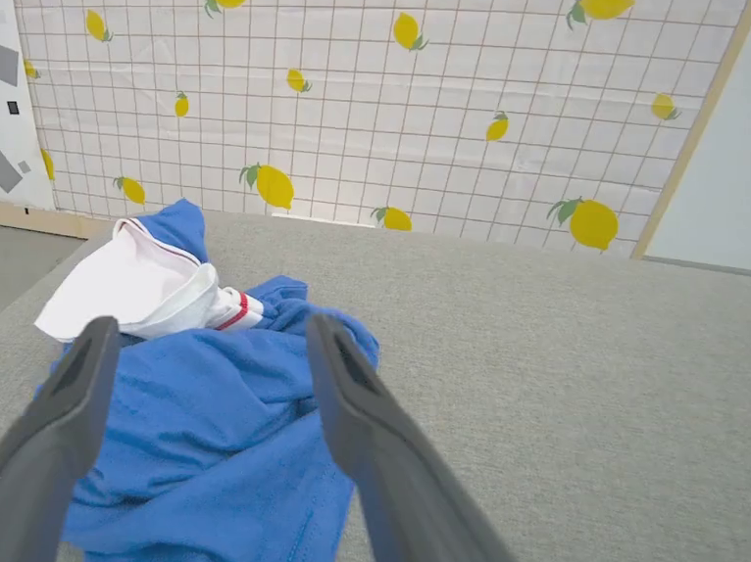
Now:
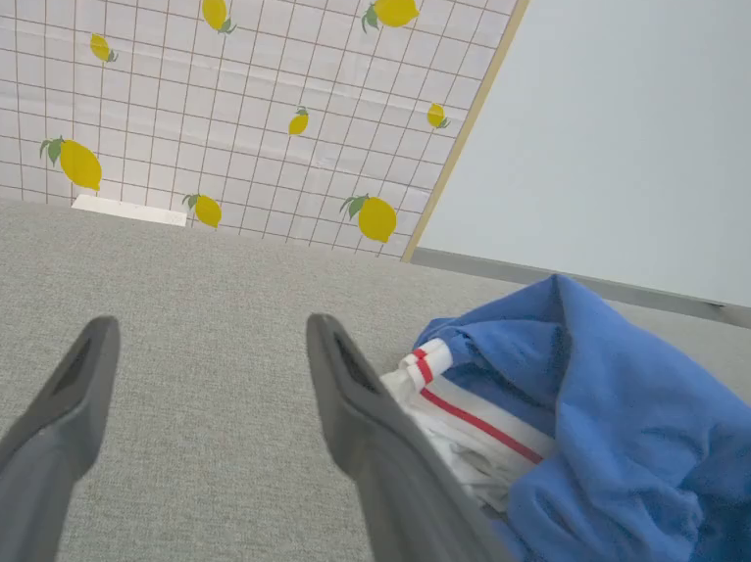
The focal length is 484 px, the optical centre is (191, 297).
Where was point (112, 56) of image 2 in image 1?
[306, 86]
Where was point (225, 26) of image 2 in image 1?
[417, 44]
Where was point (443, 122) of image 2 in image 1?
[672, 113]
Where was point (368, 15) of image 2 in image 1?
[573, 11]
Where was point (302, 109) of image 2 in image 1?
[501, 113]
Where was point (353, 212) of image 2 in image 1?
[563, 218]
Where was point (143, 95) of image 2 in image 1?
[335, 118]
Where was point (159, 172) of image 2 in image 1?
[348, 188]
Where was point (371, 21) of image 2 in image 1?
[577, 17]
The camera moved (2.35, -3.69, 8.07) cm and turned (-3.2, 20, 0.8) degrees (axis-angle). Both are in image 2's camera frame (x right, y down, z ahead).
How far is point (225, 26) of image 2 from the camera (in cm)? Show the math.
Same point in image 1: (417, 44)
Lens distortion: small
Without the rotation = (417, 44) rotated by (3.2, -20, -0.8) degrees = (234, 32)
Disparity in x = 234 - 225 = 9 px, too small to triangulate
Depth ≈ 72.1 cm
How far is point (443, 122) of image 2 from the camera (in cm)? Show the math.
Same point in image 1: (672, 113)
Lens distortion: too large to triangulate
Depth ≈ 77.9 cm
